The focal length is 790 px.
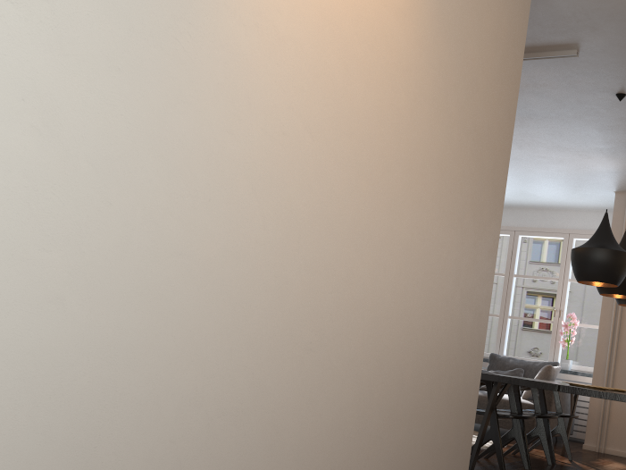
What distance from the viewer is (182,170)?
196 centimetres

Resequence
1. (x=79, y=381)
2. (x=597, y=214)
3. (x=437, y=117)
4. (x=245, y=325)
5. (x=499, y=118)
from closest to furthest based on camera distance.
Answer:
(x=79, y=381), (x=245, y=325), (x=437, y=117), (x=499, y=118), (x=597, y=214)

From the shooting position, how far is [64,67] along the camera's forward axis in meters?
1.66

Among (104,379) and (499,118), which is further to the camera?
(499,118)

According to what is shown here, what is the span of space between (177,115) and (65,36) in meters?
0.35

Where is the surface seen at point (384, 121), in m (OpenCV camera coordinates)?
(0.25, -0.40, 2.80)

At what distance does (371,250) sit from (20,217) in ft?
4.70

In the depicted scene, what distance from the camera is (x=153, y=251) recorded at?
6.19 ft

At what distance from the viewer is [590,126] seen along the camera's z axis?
21.4ft

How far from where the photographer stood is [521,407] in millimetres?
6015

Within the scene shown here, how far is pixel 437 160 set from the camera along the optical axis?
319 cm

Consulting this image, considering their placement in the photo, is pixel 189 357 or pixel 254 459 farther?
pixel 254 459

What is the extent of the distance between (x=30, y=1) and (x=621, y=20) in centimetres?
386

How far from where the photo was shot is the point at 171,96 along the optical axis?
6.29 ft

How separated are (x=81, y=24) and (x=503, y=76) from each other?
97.8 inches

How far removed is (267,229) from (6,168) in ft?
2.81

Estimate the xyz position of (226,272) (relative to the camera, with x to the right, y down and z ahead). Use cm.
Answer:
(-23, 10, 212)

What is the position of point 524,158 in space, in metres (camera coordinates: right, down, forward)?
(2.08, -0.75, 7.80)

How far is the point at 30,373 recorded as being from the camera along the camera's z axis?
161 cm

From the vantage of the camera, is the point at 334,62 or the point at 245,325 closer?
the point at 245,325

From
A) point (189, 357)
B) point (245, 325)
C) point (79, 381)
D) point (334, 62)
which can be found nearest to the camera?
point (79, 381)

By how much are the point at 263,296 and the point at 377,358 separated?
0.76 m

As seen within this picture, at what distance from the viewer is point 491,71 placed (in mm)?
3612
